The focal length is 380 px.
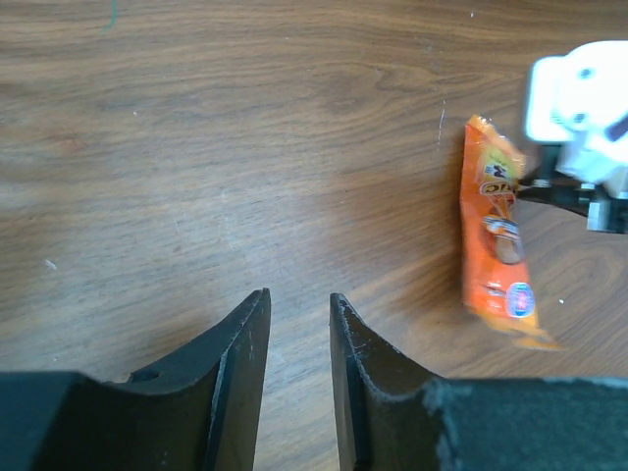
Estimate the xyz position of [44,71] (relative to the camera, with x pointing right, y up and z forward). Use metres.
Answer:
(-0.144, 0.087, 0.197)

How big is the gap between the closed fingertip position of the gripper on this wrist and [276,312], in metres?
0.088

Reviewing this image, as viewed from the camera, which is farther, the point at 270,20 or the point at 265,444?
the point at 270,20

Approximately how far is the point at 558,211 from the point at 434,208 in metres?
0.151

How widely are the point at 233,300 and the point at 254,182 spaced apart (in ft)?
0.240

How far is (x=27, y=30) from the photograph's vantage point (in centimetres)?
19.6

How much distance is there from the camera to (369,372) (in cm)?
7.5

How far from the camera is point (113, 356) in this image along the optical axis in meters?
0.194

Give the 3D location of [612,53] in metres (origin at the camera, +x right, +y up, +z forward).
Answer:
(0.124, 0.079, 0.161)

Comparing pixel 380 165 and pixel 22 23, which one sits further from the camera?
pixel 380 165

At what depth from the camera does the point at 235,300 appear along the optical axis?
22.3 centimetres

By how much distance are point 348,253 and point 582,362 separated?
10.10 inches

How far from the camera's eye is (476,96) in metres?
0.329

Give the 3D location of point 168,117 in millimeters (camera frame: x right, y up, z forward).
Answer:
(-88, 70, 220)

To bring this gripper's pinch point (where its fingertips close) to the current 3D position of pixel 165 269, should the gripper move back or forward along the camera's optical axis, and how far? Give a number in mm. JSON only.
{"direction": "forward", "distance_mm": 61}

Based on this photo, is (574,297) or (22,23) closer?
(22,23)

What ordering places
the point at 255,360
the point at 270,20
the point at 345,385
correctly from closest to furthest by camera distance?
1. the point at 345,385
2. the point at 255,360
3. the point at 270,20

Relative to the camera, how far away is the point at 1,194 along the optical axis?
0.183 metres

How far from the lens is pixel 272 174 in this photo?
0.242 meters

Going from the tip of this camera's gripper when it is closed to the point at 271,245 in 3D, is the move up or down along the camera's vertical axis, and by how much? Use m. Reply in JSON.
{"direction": "up", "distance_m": 0.020}

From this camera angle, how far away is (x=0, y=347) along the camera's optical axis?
0.176 metres

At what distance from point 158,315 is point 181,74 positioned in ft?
0.463

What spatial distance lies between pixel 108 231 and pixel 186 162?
0.187 ft

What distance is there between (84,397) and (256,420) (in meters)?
0.091

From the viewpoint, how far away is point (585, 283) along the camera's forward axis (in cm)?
35.9

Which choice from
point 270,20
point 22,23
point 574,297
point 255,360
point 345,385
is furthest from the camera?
point 574,297

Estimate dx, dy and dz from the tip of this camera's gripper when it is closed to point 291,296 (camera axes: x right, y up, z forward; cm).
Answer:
(-0.9, -1.2, 8.9)
